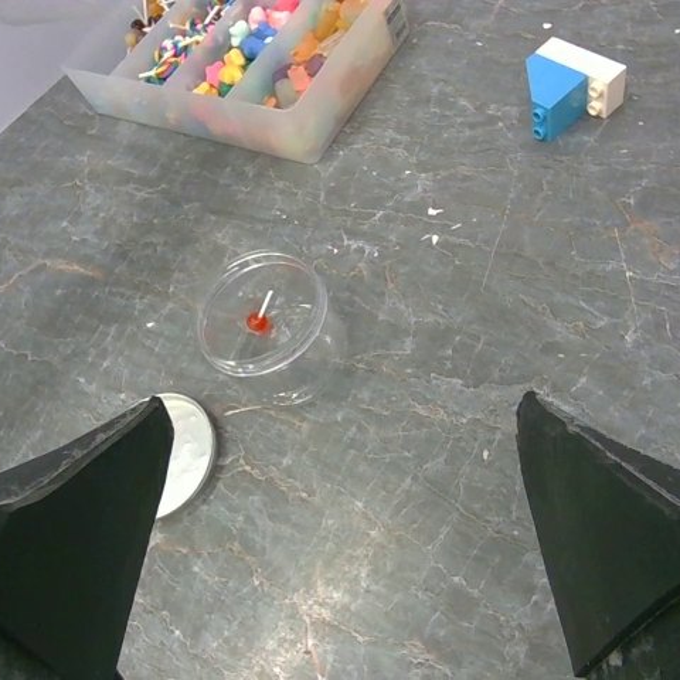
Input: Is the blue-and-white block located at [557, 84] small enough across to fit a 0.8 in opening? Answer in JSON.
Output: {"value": false}
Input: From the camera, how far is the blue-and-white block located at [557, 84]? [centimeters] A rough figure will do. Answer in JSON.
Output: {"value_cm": 42}
